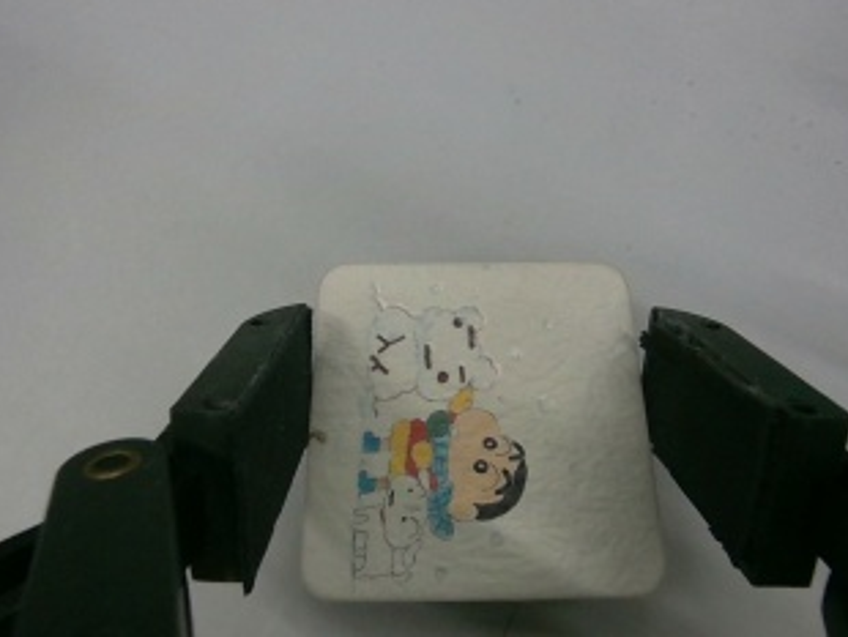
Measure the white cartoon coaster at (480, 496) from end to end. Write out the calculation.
Actual size: about 4.8 cm
Edge pixels: (482, 266), (482, 597)
Apparent size = 597 - 266 = 331 px
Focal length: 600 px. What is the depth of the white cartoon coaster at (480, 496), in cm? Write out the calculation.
Depth = focal length * actual size / apparent size = 600 * 4.8 / 331 = 8.7 cm
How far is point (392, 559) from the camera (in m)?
0.080
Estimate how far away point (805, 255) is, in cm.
13.6
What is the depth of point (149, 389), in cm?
13.1
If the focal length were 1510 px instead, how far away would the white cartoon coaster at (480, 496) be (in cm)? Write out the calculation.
Depth = focal length * actual size / apparent size = 1510 * 4.8 / 331 = 21.9 cm
